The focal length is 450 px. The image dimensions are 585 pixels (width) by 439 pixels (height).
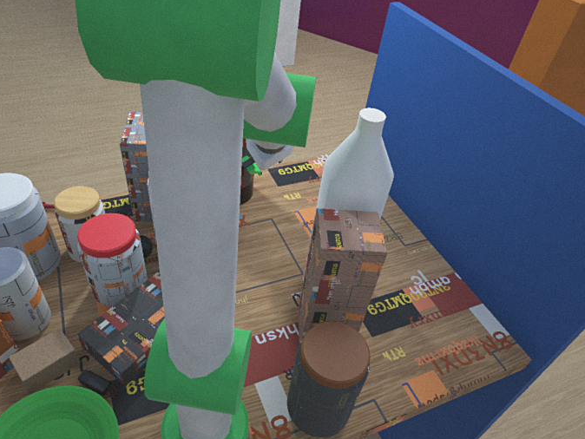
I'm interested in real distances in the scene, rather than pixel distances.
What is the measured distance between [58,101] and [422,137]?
6.938 ft

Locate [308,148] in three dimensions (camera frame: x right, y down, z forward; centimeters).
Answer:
(7.8, -34.6, 221.4)

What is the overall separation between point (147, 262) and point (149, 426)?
26.4cm

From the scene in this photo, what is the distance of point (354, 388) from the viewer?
481 millimetres

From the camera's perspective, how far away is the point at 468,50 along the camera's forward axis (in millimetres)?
690

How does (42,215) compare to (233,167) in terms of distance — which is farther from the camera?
(42,215)

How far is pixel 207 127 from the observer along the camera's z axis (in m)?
0.242

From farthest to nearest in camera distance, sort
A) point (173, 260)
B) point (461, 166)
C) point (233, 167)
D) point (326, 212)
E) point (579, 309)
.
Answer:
point (461, 166) > point (579, 309) > point (326, 212) > point (173, 260) > point (233, 167)

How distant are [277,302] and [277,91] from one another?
1.352 ft

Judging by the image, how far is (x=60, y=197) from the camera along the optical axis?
65.7cm

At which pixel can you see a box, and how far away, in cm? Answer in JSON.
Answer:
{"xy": [44, 360], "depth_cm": 55.5}

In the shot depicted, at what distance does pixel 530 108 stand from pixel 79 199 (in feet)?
2.110

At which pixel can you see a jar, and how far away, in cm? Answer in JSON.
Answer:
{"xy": [327, 377], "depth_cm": 46.6}

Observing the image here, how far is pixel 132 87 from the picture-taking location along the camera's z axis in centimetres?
248.2

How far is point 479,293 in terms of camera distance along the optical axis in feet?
2.543

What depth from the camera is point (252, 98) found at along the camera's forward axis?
0.230m

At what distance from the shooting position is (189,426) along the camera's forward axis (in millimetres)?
463

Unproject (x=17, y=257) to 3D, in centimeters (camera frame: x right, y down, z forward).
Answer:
(-34.3, 4.7, 55.6)

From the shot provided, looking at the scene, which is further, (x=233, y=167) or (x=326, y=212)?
(x=326, y=212)
